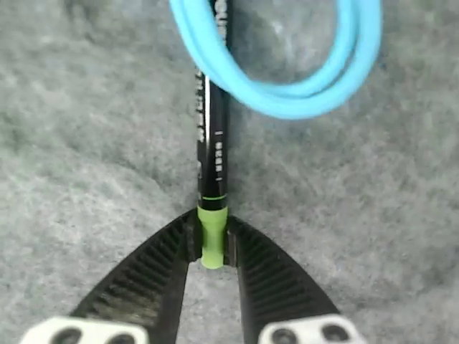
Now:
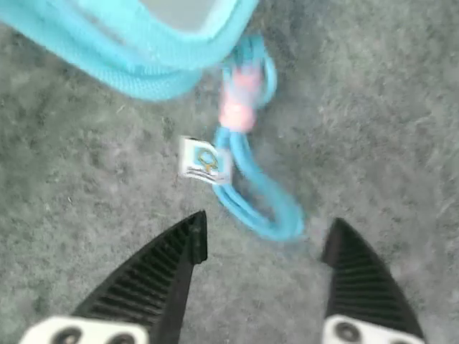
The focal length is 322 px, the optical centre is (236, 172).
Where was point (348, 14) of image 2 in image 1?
out of view
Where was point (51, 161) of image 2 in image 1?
out of view
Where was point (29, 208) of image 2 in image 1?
out of view
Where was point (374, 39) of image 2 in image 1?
out of view
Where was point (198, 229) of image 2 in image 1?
on the gripper
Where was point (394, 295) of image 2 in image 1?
on the gripper
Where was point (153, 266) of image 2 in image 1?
on the gripper
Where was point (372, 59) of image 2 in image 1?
out of view
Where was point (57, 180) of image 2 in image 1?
out of view
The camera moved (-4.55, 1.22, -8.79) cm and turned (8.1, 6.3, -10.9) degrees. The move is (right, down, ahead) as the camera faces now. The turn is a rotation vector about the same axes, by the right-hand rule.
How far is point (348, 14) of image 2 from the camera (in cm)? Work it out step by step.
Same point in image 1: out of view, so can't triangulate
Estimated depth ≈ 18.3 cm
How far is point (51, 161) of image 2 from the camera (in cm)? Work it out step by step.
Same point in image 1: out of view, so can't triangulate
Estimated depth ≈ 19.4 cm
